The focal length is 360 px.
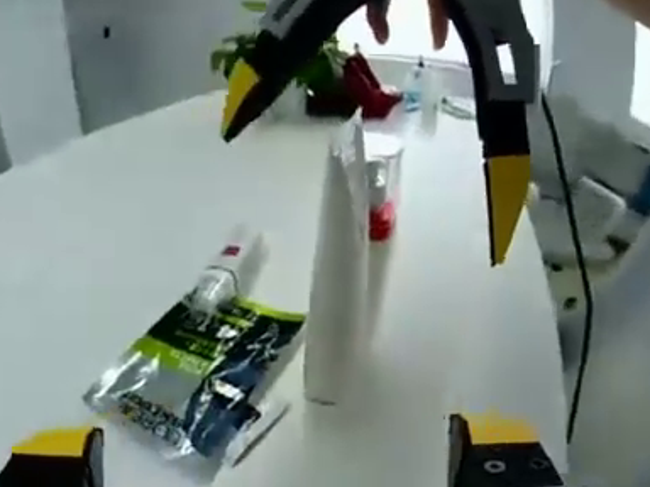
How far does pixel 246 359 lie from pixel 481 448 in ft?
0.67

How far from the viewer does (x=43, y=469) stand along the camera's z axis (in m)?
0.06

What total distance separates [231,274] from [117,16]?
3.25 metres

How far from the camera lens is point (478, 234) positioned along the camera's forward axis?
17.56 inches

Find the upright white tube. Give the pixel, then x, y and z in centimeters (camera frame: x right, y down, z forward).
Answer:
[334,274], at (0.4, 1.3, 15.0)

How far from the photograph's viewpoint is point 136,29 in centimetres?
231.1

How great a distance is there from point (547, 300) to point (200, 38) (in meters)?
2.79

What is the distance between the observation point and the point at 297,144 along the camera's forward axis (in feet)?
2.42

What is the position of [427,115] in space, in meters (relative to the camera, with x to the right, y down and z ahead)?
(0.350, -0.418, 1.105)

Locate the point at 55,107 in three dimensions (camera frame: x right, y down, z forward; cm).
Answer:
(-202.6, -110.5, 204.5)

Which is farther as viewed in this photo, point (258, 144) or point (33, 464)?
point (258, 144)

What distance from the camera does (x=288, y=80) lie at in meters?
0.19

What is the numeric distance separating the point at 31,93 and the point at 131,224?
2.55 m

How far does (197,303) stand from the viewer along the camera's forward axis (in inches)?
11.26

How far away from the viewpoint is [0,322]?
0.819 feet

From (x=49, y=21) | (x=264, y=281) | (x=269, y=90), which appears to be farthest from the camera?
(x=49, y=21)

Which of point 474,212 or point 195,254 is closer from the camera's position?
point 195,254

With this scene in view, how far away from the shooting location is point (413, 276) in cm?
36.4
